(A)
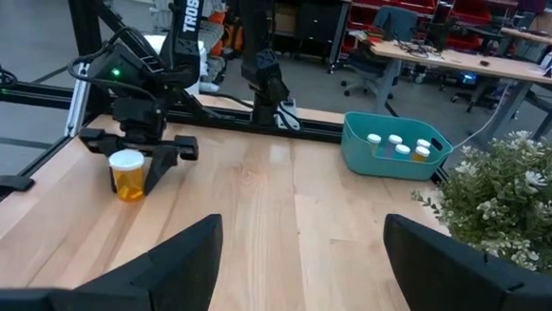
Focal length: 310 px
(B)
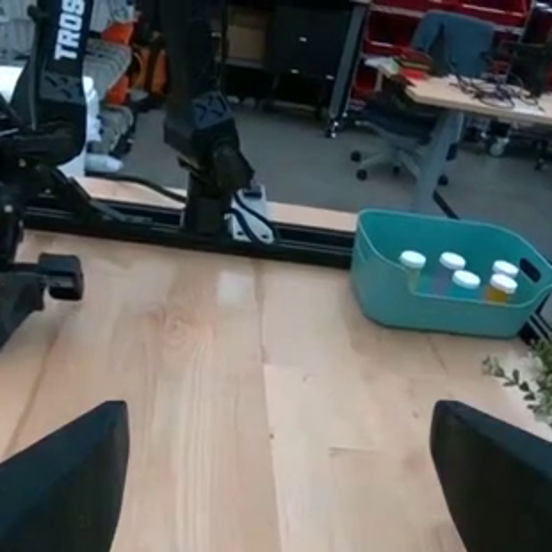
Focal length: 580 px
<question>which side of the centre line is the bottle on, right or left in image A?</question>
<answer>right</answer>
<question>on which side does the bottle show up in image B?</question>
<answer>right</answer>
